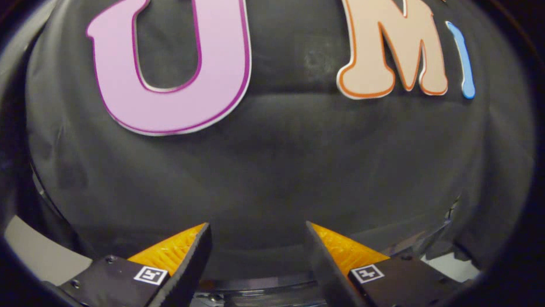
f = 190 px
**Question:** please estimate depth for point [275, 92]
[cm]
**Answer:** 23.6 cm

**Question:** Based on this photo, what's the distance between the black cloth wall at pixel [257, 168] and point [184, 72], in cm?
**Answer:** 19.3 cm

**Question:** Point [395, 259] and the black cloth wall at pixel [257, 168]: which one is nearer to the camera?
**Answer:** Point [395, 259]

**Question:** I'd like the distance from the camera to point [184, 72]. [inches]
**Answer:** 8.3 in

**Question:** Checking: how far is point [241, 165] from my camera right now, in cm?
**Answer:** 28.6 cm

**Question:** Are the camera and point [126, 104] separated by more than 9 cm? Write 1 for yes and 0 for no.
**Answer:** 1

